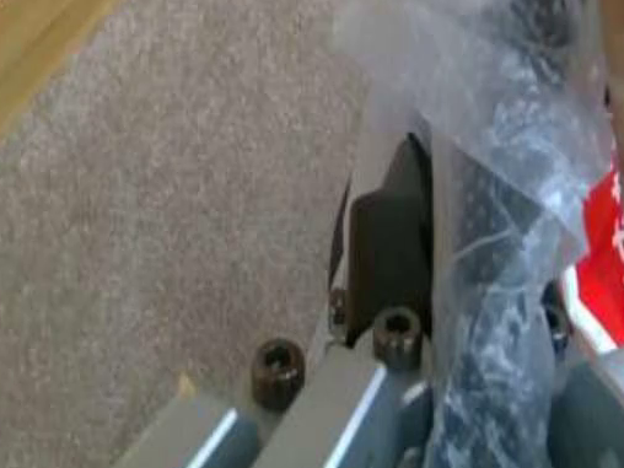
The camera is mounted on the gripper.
### For this image, determine the depth of the surface at (340, 113). Measure in cm. Round it. Tell me briefly.
Depth: 47 cm.

### How long would a straight line from the surface at (35, 11) to the surface at (63, 166) be (cm)? Round it. Tell me briefly.
Roughly 8 cm.

### What distance separates the surface at (100, 404) from the camera (cm)? Round it. Answer in a sentence.
It's roughly 39 cm from the lens.

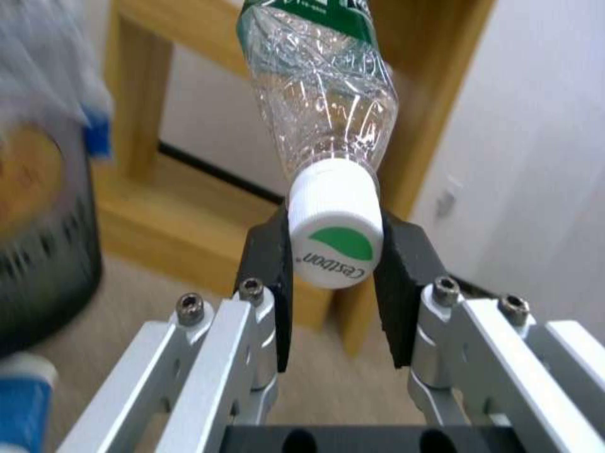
### For this image, determine the depth of the surface at (583, 25). Measure in cm. Round it. Tell me briefly.
Depth: 127 cm.

### How long would a straight line from the surface at (58, 114) to the surface at (198, 251) be (cm)? Round it. Tell me briefly.
Roughly 42 cm.

### What distance separates the surface at (58, 114) from the camera (cm)? Round it. Answer in a sentence.
It's roughly 33 cm from the lens.

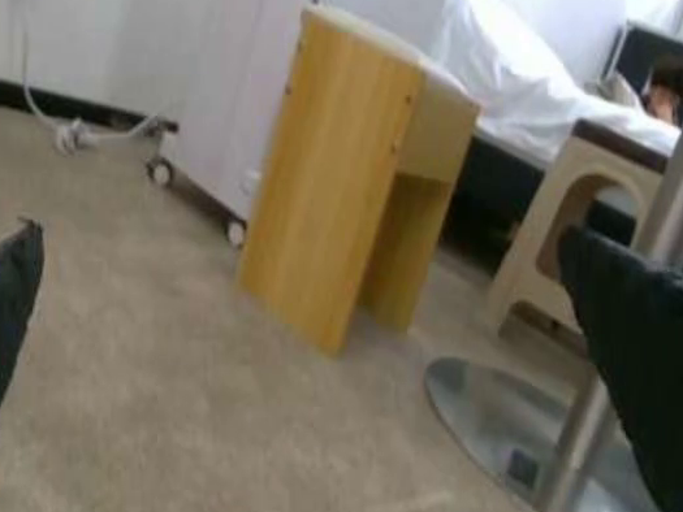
### For this image, determine the depth of the surface at (560, 173). Measure in cm. Round it. Tell me briefly.
Depth: 170 cm.

### How long would a straight line from the surface at (288, 26) to the surface at (348, 229) be (cm)? Round it. Tell me briefly.
Roughly 40 cm.

### What distance separates the surface at (348, 229) from the camera (cm)? Round it. Answer in a sentence.
It's roughly 107 cm from the lens.

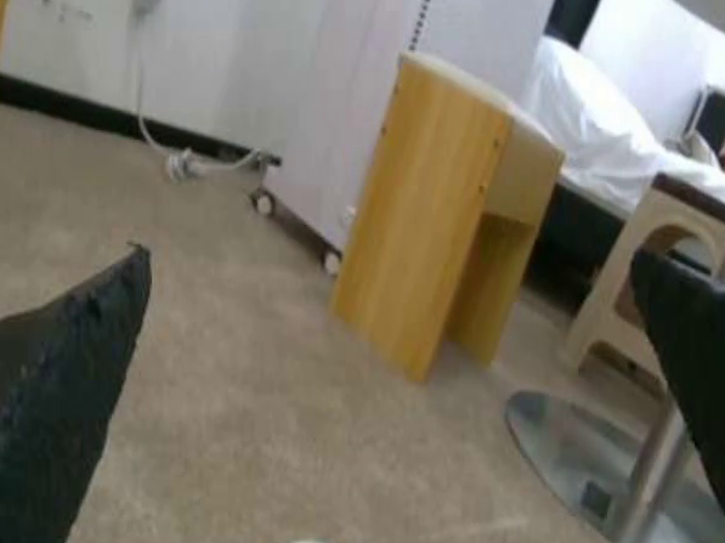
### For this image, determine the depth of the surface at (323, 439). Measure in cm. Round it. Tell me briefly.
Depth: 79 cm.

### How long would a straight line from the surface at (384, 35) to the surface at (715, 116) be (cm)? Round it. Tell me briefly.
Roughly 427 cm.

### What distance separates the surface at (593, 250) from the camera (cm)? Round it. Answer in a sentence.
It's roughly 230 cm from the lens.

